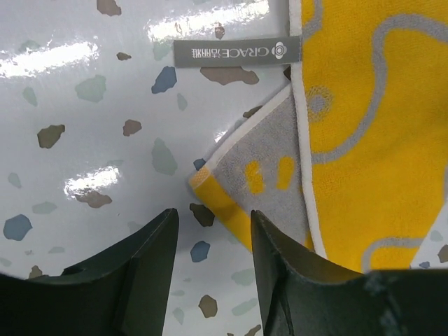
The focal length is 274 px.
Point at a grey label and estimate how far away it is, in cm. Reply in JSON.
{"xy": [237, 51], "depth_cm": 14.0}
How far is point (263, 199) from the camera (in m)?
0.171
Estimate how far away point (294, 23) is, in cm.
13.8
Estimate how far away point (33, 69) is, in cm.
12.2
